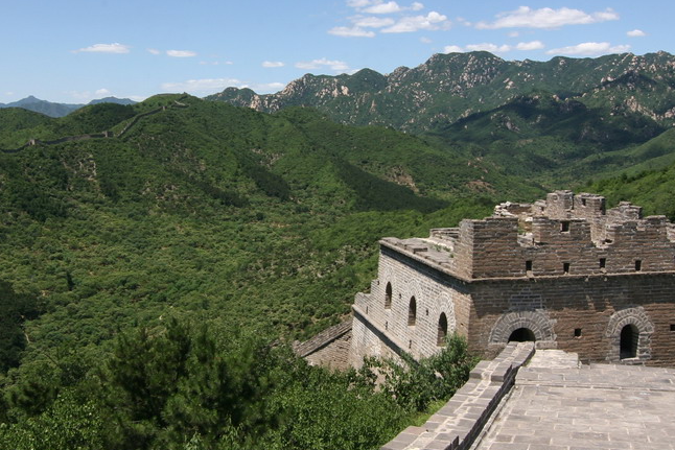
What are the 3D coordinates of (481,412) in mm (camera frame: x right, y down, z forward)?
(1794, 2373, 8954)

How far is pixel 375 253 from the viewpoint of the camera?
1579 inches

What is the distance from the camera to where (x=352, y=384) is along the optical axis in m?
17.1

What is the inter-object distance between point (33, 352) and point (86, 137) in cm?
3980

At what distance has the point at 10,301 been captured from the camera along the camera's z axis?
152 feet

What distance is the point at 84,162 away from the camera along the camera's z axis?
70.8 metres

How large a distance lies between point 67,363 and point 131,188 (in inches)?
1979

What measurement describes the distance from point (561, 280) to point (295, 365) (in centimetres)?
728

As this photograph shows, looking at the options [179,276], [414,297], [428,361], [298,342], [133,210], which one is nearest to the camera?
[428,361]

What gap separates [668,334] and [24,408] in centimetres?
1540

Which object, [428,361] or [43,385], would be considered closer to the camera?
[428,361]

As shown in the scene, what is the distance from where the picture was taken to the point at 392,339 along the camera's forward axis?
1889 centimetres

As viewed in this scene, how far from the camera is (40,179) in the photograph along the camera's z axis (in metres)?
64.7

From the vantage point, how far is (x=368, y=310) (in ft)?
70.1

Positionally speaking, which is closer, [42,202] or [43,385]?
[43,385]

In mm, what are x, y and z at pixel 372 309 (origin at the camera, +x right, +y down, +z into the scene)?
(1018, 2535, 20912)

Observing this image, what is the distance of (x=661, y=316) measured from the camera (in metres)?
15.3

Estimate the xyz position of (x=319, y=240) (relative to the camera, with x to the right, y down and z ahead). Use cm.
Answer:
(-138, 114, 5023)

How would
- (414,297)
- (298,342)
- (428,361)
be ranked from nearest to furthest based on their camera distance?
1. (428,361)
2. (414,297)
3. (298,342)

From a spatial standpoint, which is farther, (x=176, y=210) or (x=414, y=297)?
(x=176, y=210)

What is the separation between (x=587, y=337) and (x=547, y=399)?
4766mm

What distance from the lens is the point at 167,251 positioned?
57739 millimetres

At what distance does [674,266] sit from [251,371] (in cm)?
912
